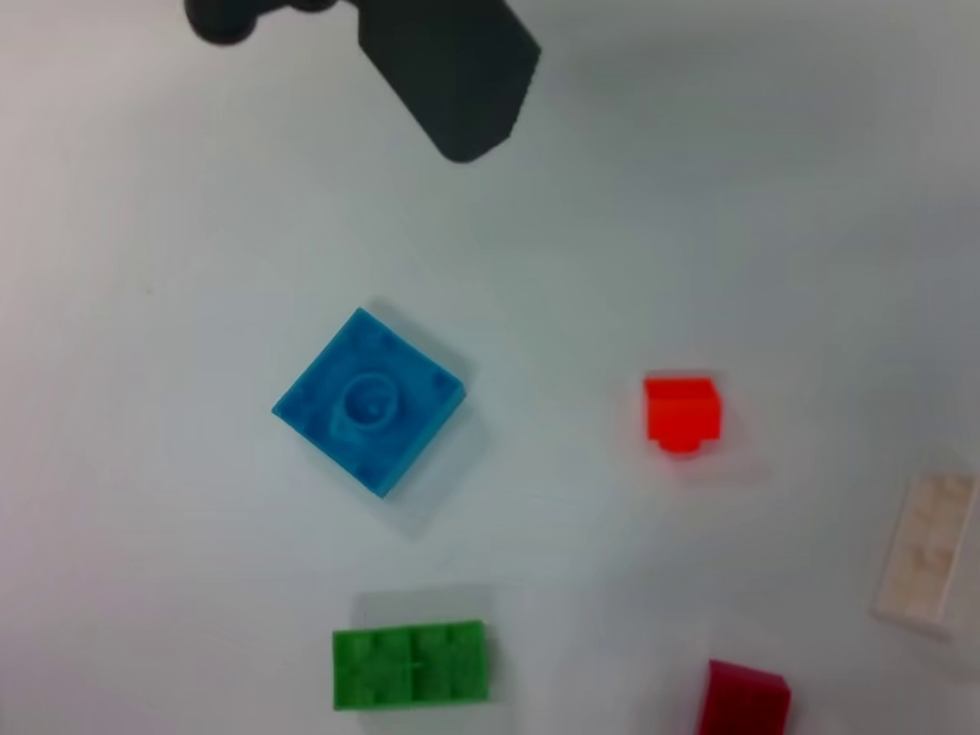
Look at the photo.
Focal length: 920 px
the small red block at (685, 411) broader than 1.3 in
Nope
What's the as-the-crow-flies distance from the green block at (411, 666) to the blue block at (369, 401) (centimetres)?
That's roughly 5.8 cm.
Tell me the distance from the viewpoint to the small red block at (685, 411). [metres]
That's 0.200 m.
